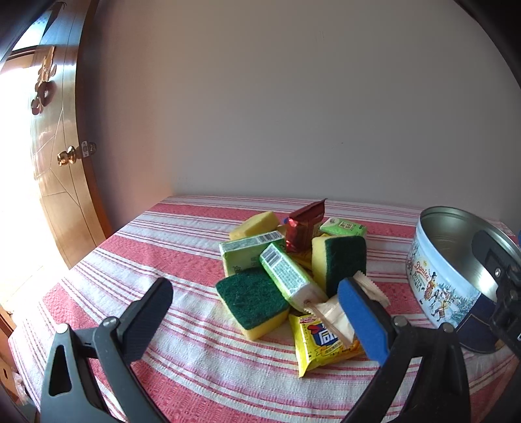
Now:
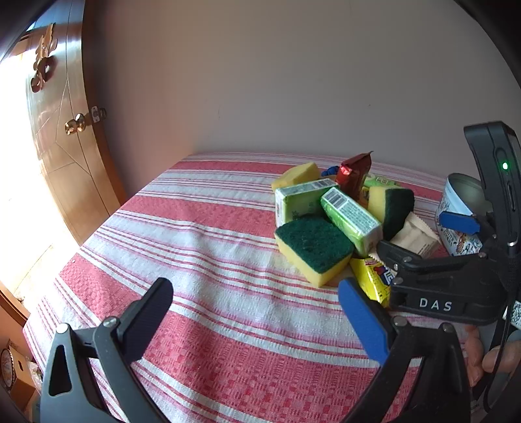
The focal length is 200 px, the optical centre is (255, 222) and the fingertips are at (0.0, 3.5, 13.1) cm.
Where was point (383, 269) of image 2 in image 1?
[319, 328]
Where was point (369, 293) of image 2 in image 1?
[301, 351]
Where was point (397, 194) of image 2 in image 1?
[339, 247]
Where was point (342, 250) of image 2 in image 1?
[274, 307]
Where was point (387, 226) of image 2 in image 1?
[330, 280]
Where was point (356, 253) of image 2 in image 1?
[294, 309]
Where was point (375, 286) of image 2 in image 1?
[306, 346]
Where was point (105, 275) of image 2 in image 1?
[77, 307]
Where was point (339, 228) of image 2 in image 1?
[276, 285]
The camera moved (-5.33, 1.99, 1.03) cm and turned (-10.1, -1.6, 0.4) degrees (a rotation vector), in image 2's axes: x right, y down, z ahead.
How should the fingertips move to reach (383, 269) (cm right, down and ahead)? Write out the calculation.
Match in image 1: (319, 328)
Lens distortion: too large to triangulate
Depth ≈ 14.5 cm
Right of the camera ≈ 11.2 cm
Down from the camera ≈ 4.1 cm
From the fingertips = (right, down, depth) − fingertips = (11.2, 4.1, 14.5) − (0.0, 3.5, 13.1) = (11.2, 0.6, 1.4) cm
Between the fingers? no
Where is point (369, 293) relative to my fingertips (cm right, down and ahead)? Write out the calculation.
Match in image 1: (301, 351)
Lens distortion: too large to triangulate
Depth ≈ 14.1 cm
Right of the camera ≈ 9.6 cm
Down from the camera ≈ 5.9 cm
From the fingertips = (right, down, depth) − fingertips = (9.6, 5.9, 14.1) − (0.0, 3.5, 13.1) = (9.6, 2.4, 1.0) cm
Between the fingers? no
